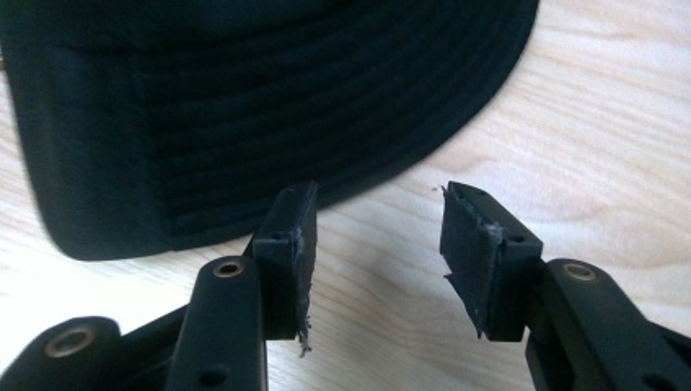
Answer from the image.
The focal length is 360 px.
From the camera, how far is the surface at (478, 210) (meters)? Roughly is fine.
0.08 m

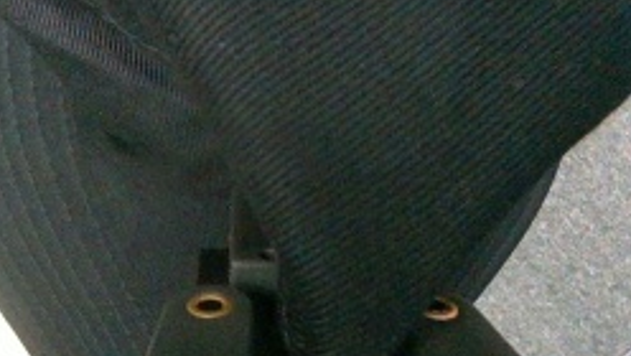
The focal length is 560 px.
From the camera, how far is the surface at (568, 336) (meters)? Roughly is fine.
1.13 m

